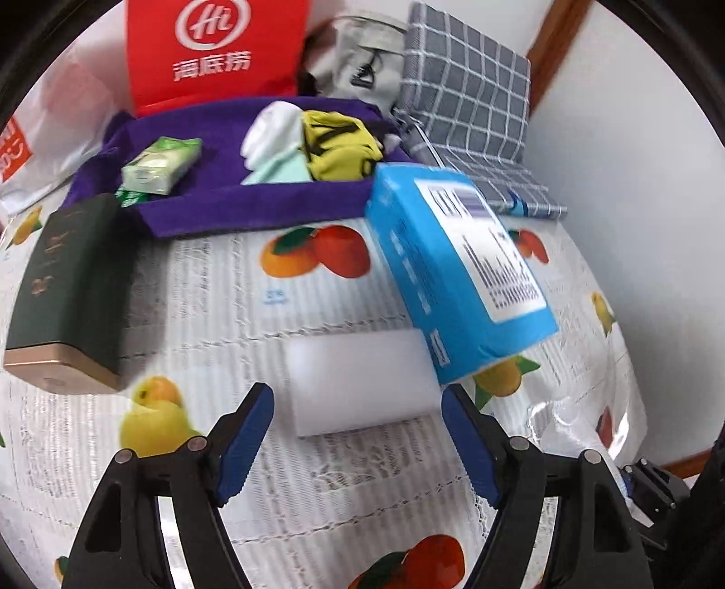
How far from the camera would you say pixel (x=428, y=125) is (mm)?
294

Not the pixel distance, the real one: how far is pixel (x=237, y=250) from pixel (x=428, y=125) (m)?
0.289

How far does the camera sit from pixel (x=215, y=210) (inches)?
6.7

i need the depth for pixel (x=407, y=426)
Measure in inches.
6.3

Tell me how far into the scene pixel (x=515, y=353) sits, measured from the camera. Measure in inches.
5.4

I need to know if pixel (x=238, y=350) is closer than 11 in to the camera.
Yep

